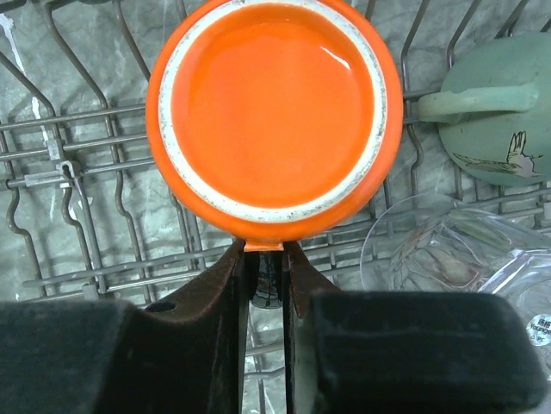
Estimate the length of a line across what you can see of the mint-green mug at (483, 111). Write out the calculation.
True span ≈ 7.6 cm
Edges: (483, 43), (483, 180)
Span in pixels = 180 − 43 = 137 px
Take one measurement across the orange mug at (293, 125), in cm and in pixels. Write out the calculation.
True span ≈ 8.3 cm
Edges: (146, 125), (402, 125)
Span in pixels = 402 − 146 = 256 px
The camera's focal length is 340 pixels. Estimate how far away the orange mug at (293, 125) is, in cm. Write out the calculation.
Depth = focal length × true span / span in pixels = 340 × 8.3 / 256 = 11.0 cm
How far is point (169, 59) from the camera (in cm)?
10.5
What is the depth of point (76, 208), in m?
0.20
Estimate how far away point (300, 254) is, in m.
0.12
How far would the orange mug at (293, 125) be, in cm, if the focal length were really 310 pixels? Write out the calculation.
Depth = focal length × true span / span in pixels = 310 × 8.3 / 256 = 10.1 cm
